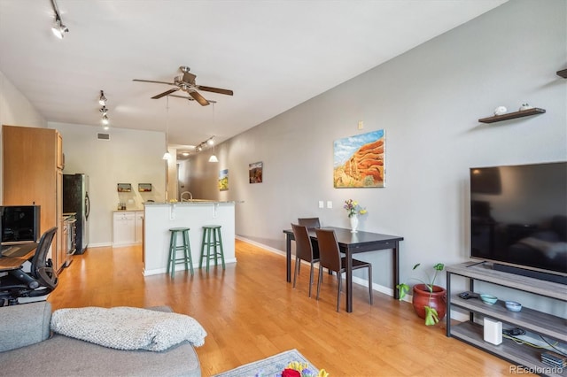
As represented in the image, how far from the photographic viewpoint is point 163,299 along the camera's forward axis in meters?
3.58

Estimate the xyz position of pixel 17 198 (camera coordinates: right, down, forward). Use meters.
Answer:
(-3.70, 0.14, 4.06)

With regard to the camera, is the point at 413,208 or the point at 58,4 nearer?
the point at 58,4

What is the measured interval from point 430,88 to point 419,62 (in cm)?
36

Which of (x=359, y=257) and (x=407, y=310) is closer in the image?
(x=407, y=310)

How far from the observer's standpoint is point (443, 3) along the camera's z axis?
2613 mm

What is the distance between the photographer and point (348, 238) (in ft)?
11.6

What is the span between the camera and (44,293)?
266cm

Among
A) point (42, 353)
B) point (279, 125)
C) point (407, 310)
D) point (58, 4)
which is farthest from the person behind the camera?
point (279, 125)

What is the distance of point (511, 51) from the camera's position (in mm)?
2588

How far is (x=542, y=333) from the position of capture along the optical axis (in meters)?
2.03

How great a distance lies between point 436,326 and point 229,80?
3.97m

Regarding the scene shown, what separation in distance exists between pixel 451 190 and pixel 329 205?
2.01m

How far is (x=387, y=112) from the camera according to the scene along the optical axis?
12.3 ft

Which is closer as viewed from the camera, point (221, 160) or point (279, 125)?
point (279, 125)

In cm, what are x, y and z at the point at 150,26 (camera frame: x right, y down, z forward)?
(-132, -160, 290)

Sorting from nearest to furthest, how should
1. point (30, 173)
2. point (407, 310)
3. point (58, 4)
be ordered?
point (58, 4), point (407, 310), point (30, 173)

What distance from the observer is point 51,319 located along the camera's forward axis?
5.46 ft

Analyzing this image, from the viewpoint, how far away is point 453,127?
9.97ft

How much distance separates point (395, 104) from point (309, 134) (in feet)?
6.03

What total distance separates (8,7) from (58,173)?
8.73 ft

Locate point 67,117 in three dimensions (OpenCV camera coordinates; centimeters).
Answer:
(-465, -154, 630)

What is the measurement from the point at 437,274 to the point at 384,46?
2.64 metres
